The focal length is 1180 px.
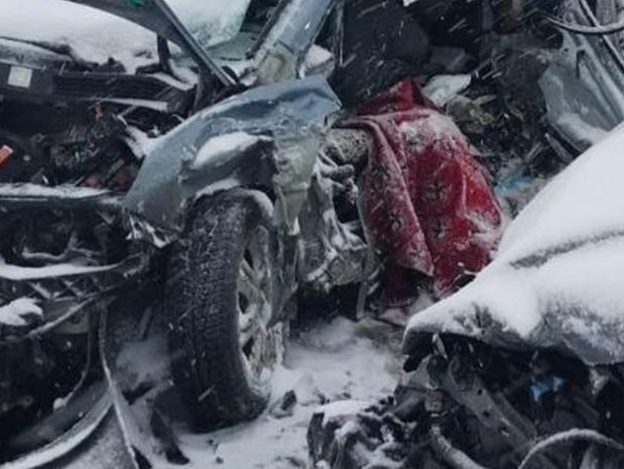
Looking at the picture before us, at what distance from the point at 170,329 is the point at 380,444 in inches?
41.2

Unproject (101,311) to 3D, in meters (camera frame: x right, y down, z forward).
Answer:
(-0.61, 0.22, 3.45)

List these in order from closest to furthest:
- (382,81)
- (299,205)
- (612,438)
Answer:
(612,438) → (299,205) → (382,81)

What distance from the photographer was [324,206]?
435 cm

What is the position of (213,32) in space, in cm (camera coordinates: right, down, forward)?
(-34, -70, 409)

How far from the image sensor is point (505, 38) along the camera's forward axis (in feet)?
18.2

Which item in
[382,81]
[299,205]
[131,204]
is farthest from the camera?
[382,81]

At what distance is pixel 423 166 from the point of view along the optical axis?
15.8ft

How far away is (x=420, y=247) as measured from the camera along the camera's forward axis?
15.2 ft

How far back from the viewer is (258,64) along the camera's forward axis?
3986mm

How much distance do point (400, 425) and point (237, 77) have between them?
5.03 feet

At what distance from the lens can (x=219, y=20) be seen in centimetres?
413

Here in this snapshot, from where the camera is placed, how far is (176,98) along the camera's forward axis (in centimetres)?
385

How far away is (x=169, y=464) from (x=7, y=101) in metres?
1.37

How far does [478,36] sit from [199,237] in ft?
7.92

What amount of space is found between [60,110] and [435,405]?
1.89 meters

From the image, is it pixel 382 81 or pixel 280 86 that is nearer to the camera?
pixel 280 86

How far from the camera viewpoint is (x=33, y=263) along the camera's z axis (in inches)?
138

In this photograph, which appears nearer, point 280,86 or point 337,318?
point 280,86

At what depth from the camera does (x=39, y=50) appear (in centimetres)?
400

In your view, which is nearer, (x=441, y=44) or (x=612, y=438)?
(x=612, y=438)

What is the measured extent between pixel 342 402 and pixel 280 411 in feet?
3.33

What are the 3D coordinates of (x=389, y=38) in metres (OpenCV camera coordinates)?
(0.34, -0.86, 5.18)
